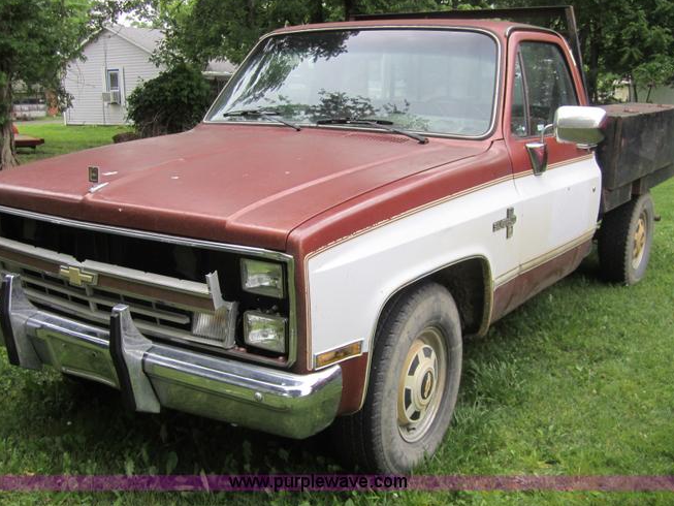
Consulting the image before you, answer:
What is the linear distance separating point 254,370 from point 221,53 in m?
12.3

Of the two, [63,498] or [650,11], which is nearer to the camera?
[63,498]

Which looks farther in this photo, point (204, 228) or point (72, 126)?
point (72, 126)

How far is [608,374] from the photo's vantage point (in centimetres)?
425

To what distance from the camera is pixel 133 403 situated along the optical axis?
2.63m

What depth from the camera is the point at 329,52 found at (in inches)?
166

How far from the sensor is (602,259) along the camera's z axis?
5.93m

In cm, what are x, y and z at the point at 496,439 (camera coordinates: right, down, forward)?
(76, 89, 344)

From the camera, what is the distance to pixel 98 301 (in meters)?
2.82

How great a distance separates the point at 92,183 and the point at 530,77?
2599 millimetres

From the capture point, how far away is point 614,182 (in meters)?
5.04

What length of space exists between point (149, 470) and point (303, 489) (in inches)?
26.8

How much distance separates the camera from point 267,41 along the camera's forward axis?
15.1 ft

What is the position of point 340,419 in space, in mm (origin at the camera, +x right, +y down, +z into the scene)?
(12, 665, 2865)

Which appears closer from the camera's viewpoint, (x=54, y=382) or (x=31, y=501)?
(x=31, y=501)

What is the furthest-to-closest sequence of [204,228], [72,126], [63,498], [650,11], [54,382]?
[72,126] > [650,11] > [54,382] > [63,498] > [204,228]

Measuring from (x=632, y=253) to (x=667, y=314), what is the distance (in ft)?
2.47

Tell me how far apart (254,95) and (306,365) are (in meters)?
2.29

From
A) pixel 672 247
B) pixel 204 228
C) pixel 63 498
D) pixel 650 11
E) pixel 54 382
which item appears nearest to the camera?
pixel 204 228

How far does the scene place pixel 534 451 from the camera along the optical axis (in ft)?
11.0

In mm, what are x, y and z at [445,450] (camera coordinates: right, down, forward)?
(498, 909, 3318)

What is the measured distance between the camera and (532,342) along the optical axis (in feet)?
15.4

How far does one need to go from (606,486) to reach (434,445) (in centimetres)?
75
